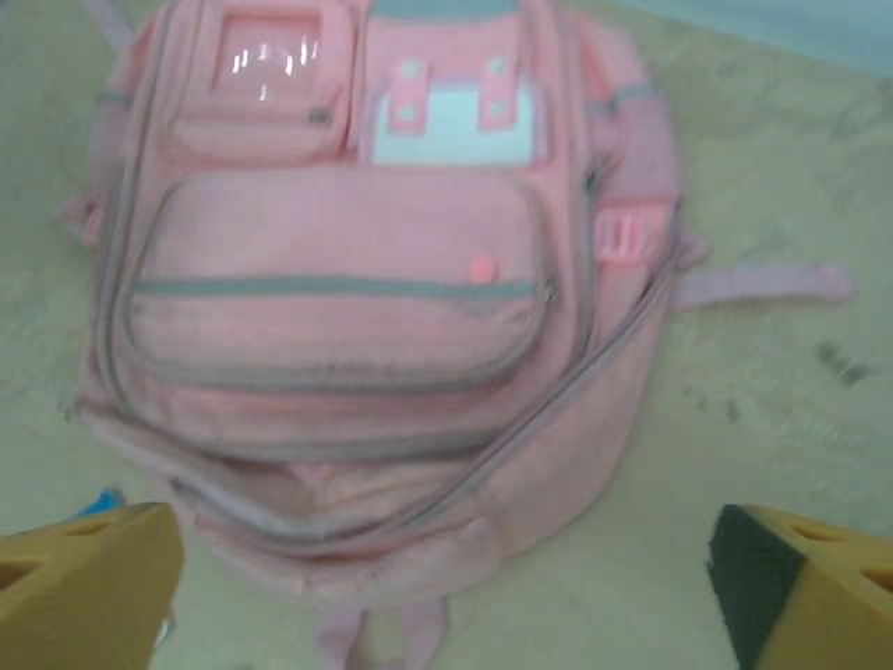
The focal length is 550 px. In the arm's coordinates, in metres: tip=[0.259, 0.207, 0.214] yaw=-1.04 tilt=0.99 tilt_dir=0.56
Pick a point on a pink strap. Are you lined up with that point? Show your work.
Pink strap: at (423, 621)
Going straight down, the gripper lands at: (464, 604)
Offset right in the picture ≈ -0.021 m
Offset up in the picture ≈ -0.008 m
Picture right, in the arm's axes = (cos(yaw), sin(yaw)) = (cos(-1.04), sin(-1.04)) = (0.506, -0.862)
Picture up, in the arm's axes = (-sin(yaw), cos(yaw)) = (0.862, 0.506)
Move = offset right × picture right + offset up × picture up = -0.021 × (0.506, -0.862) + (-0.008) × (0.862, 0.506) = (-0.018, 0.014) m
Target = tip + move = (0.259, 0.207) + (-0.018, 0.014) = (0.241, 0.221) m
Length of the move = √((-0.018)² + 0.014²) = 0.023 m
Lined up (within 0.02 m)? 0.023 ≥ 0.02, so no
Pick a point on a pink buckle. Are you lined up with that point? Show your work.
Pink buckle: at (410, 76)
Going straight down, the gripper lands at: (464, 604)
Offset right in the picture ≈ -0.032 m
Offset up in the picture ≈ 0.309 m
Picture right, in the arm's axes = (cos(yaw), sin(yaw)) = (cos(-1.04), sin(-1.04)) = (0.506, -0.862)
Picture up, in the arm's axes = (-sin(yaw), cos(yaw)) = (0.862, 0.506)
Move = offset right × picture right + offset up × picture up = -0.032 × (0.506, -0.862) + 0.309 × (0.862, 0.506) = (0.250, 0.184) m
Target = tip + move = (0.259, 0.207) + (0.250, 0.184) = (0.509, 0.391) m
Length of the move = √(0.250² + 0.184²) = 0.310 m
Lined up (within 0.02 m)? 0.310 ≥ 0.02, so no
